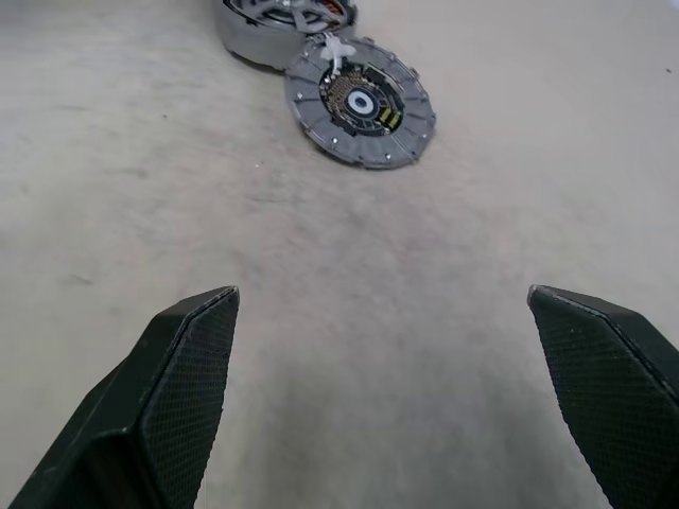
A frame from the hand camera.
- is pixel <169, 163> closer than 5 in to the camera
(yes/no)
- no
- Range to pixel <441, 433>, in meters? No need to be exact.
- It's 0.14 m away.
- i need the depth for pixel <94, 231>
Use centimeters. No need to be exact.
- Maybe 16 cm.
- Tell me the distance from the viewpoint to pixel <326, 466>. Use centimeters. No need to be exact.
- Somewhere near 13 cm.
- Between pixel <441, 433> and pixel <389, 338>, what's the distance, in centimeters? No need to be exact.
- It's about 4 cm.
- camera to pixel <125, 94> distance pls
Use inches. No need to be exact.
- Looks like 8 in.
